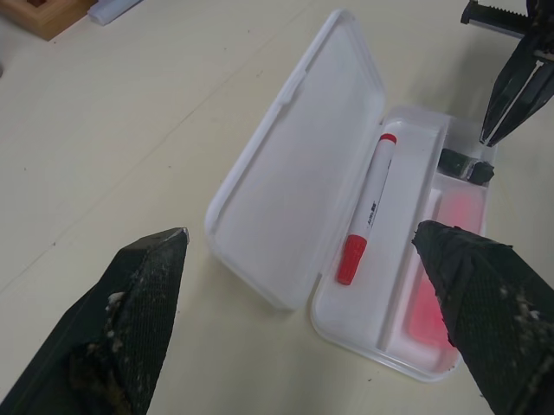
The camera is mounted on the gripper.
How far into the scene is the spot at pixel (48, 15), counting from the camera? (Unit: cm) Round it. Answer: 37
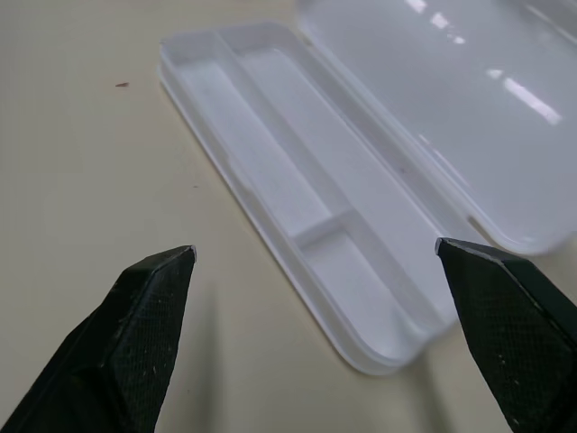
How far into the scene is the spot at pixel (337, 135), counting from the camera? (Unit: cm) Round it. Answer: 20
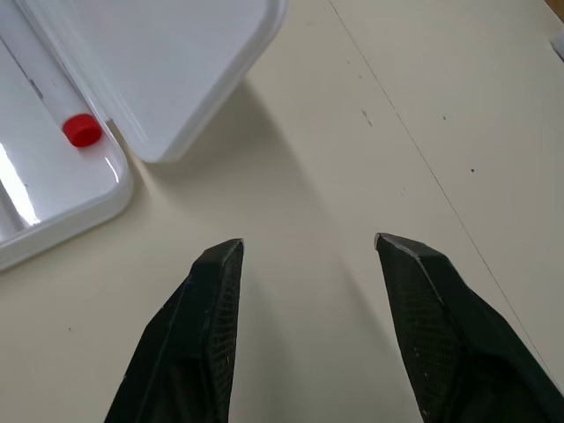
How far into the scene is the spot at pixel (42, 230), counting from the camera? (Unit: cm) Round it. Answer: 13
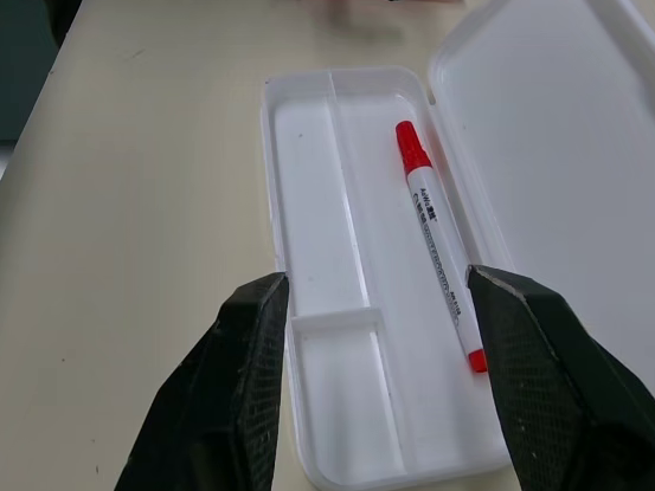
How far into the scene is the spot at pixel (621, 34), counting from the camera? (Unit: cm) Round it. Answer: 17
